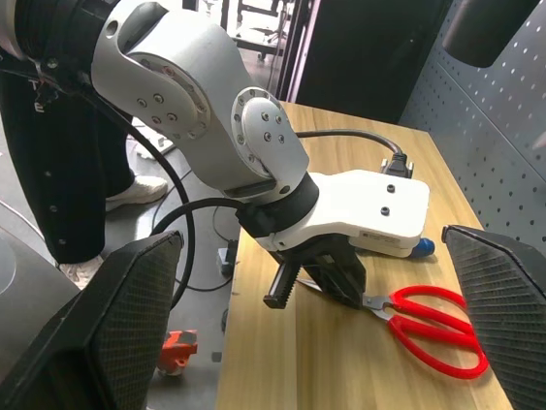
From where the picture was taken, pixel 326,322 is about 30.1 cm away.
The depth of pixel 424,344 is 30.3 cm.
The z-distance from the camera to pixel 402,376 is 27.6 cm.
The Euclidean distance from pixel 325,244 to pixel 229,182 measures 7.8 cm.
